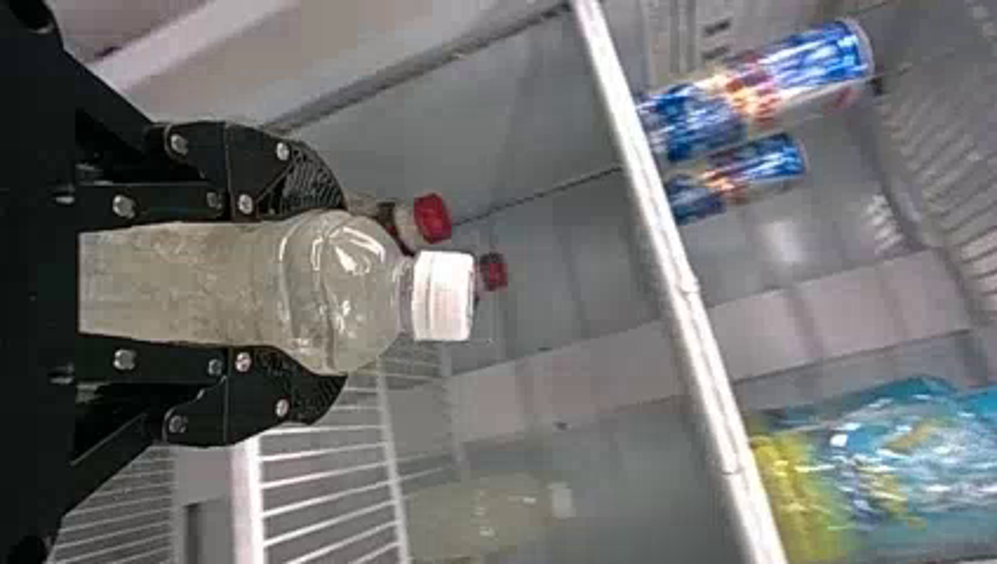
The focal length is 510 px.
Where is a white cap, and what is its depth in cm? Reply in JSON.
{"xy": [445, 269], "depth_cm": 15.8}
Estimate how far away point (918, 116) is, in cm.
52.2
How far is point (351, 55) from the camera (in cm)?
37.9
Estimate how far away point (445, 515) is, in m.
0.45
